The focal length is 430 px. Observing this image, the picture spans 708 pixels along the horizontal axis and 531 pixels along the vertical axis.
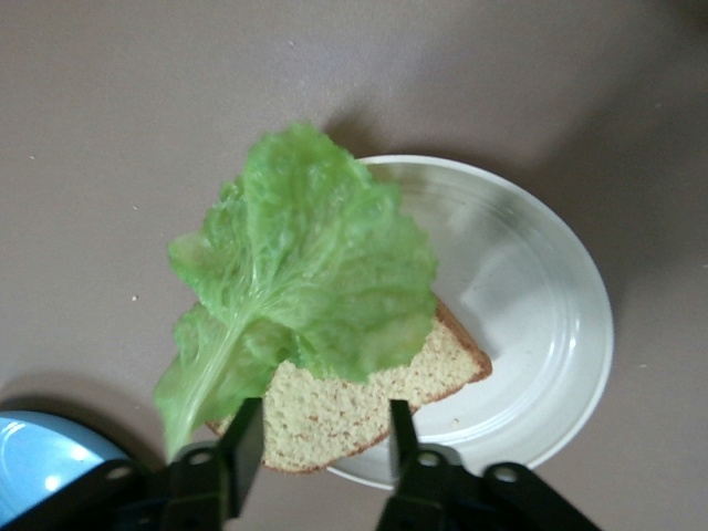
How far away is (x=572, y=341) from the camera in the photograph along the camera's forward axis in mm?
209

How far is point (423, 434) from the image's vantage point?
266 millimetres

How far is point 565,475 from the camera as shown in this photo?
0.262m

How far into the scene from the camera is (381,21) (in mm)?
186

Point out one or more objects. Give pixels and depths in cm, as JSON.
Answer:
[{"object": "bread slice", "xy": [343, 407], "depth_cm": 23.1}, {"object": "lettuce", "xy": [310, 277], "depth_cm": 16.9}]

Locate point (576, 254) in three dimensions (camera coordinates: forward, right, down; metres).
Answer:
(0.183, 0.095, -0.005)

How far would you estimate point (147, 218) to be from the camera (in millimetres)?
249

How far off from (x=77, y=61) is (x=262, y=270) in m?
0.162

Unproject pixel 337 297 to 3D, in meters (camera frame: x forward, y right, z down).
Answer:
(0.169, -0.007, 0.012)

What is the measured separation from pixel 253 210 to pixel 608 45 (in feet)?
0.523

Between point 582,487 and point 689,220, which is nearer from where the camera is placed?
point 689,220

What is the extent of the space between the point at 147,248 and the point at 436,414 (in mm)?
201

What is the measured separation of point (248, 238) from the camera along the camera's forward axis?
0.566ft

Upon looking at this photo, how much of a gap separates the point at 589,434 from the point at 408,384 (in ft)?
0.381

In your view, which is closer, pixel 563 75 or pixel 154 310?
pixel 563 75

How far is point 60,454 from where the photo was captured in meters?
0.346

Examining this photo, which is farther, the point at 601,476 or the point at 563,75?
the point at 601,476

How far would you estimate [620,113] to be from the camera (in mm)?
182
